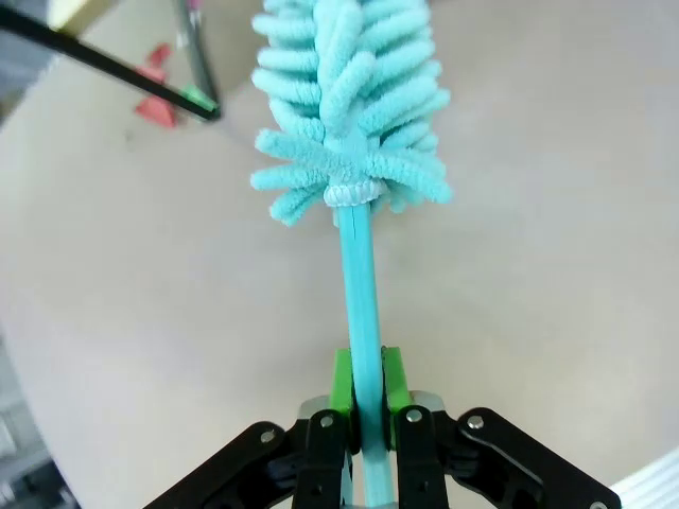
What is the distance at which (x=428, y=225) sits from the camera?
24.3 cm

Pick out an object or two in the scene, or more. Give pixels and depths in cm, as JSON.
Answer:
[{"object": "teal fluffy duster", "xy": [351, 106], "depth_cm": 10.0}]

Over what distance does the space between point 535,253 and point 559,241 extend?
20 mm

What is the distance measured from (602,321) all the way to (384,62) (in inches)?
9.06

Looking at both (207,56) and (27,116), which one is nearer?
(207,56)

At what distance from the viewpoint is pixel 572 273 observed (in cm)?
22.5

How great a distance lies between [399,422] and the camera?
0.101 m

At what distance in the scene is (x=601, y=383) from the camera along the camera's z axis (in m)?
0.224

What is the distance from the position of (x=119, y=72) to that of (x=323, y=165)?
0.144 meters

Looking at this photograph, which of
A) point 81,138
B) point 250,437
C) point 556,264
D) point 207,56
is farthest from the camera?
point 81,138

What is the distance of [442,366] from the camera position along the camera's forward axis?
24.7cm

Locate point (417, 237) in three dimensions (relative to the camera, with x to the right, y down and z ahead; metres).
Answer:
(0.048, -0.015, 0.245)

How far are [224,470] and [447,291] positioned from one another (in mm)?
189

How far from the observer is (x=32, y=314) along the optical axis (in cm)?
32.8

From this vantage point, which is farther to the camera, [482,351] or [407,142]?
[482,351]

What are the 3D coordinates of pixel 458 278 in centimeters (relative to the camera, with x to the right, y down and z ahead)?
(7.5, 1.1, 24.1)

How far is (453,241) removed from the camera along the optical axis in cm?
24.0

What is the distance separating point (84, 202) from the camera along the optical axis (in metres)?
0.301
